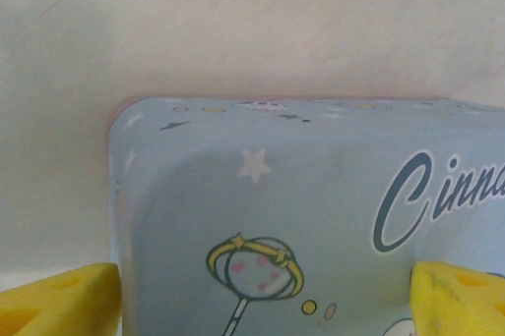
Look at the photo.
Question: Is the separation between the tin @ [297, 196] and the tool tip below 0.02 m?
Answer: nope

